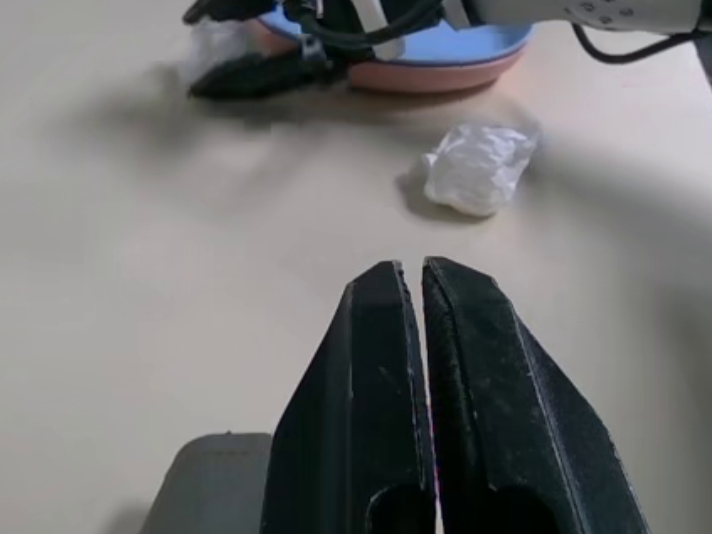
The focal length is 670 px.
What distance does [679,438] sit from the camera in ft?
0.710

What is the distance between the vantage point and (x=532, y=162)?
1.116 ft

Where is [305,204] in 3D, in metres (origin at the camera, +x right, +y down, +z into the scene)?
(-0.022, -0.028, 0.295)

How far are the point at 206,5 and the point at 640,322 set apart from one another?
26.8 cm

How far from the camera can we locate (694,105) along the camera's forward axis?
16.54 inches

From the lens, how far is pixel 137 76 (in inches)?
14.69

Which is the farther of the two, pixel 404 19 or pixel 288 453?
pixel 404 19

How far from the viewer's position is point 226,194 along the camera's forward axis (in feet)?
0.967

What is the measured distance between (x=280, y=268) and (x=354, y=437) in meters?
0.201

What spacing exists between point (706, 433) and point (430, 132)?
200mm

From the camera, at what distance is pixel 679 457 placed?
0.211m

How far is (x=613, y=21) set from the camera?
297 millimetres

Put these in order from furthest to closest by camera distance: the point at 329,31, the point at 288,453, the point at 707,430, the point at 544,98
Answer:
the point at 544,98 > the point at 329,31 > the point at 707,430 > the point at 288,453

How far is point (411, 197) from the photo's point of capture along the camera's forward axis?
30.6 cm

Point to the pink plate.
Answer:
(436, 76)

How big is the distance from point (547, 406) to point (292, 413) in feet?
0.085

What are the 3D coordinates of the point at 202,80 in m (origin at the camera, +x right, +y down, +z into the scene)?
(-0.084, -0.103, 0.358)

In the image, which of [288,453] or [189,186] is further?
[189,186]
